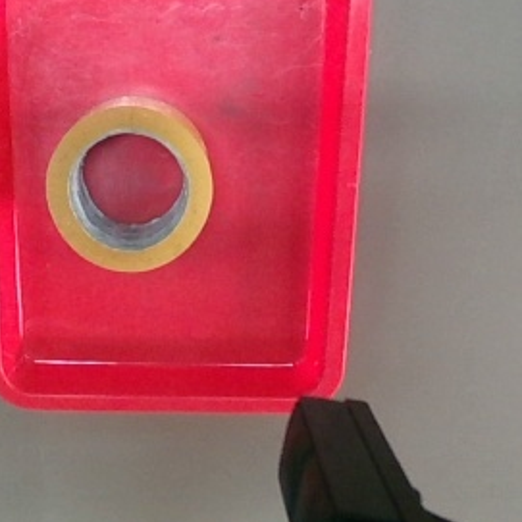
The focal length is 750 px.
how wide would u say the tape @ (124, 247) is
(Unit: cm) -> 11.5
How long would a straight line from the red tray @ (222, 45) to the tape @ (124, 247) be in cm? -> 15.4
